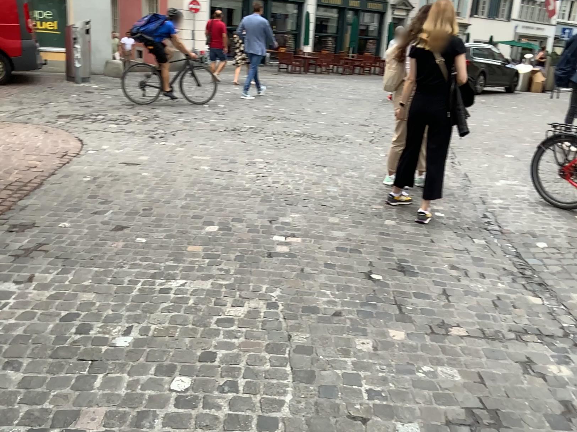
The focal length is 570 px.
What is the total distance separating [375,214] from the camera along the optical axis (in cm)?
459

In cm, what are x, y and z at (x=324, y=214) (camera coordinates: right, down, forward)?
(29, -2, 450)

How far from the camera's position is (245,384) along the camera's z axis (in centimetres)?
235

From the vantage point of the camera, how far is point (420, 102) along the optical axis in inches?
172

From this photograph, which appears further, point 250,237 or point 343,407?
point 250,237

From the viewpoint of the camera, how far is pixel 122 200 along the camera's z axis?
454 centimetres

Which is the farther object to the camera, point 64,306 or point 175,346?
point 64,306

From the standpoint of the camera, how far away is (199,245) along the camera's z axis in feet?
12.3

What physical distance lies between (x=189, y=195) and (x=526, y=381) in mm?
3071

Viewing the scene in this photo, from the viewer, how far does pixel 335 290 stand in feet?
10.6

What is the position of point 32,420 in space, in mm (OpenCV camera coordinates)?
(-931, 746, 2076)

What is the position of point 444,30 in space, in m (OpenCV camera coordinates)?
(1.16, -1.39, 4.18)

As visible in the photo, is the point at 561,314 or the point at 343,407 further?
the point at 561,314

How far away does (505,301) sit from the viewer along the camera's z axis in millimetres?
3277

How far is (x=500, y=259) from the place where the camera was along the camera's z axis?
12.8 feet

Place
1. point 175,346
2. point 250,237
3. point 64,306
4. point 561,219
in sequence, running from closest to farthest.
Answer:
point 175,346 → point 64,306 → point 250,237 → point 561,219

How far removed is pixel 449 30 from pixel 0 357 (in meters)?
3.61

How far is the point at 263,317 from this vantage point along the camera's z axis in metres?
2.88

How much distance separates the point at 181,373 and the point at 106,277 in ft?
3.48

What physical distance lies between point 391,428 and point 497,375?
2.26 ft

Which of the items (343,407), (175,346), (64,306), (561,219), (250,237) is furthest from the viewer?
(561,219)

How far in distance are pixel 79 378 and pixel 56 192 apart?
2715 millimetres

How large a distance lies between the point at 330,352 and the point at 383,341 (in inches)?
11.6
